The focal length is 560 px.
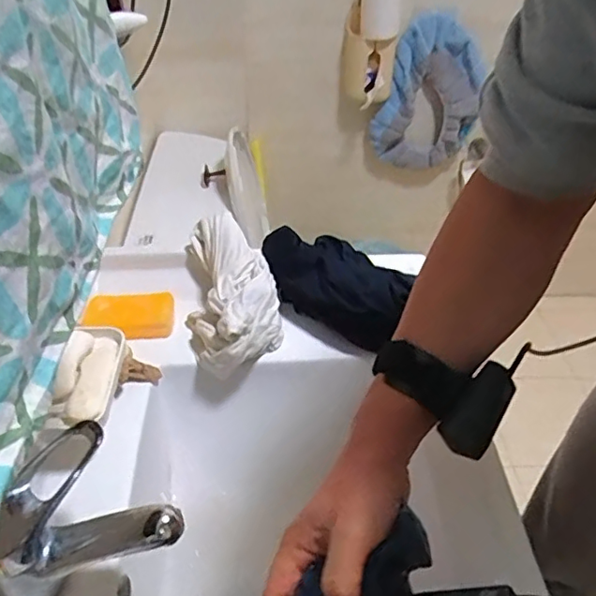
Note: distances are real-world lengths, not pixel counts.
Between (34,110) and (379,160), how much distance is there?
1400 millimetres

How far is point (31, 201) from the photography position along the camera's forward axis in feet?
0.74

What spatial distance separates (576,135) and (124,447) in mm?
515

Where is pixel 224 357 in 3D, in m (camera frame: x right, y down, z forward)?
(-0.079, 0.064, 0.600)

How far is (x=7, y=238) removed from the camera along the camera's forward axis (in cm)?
21.2

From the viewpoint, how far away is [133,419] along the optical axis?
61.2cm

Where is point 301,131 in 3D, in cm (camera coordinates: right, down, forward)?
(0.9, -44.9, 151.4)

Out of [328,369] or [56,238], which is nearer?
[56,238]

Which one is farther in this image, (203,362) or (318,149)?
(318,149)

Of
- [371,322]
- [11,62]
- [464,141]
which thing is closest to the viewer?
[11,62]

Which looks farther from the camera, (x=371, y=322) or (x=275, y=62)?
(x=275, y=62)

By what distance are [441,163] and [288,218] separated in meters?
0.46

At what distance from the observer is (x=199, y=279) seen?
2.382ft

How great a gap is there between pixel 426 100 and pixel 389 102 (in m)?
0.11

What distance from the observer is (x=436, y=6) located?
1289 millimetres

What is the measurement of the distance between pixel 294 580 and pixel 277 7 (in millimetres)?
1245

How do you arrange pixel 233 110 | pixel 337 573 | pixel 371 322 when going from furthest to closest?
1. pixel 233 110
2. pixel 371 322
3. pixel 337 573

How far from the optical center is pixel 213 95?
1281 mm

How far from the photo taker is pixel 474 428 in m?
0.41

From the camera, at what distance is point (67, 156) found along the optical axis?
27.0 centimetres

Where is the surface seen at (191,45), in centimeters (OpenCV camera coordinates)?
(-21.8, -51.7, 114.9)

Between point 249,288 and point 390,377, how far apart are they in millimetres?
251

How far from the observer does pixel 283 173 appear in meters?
1.55
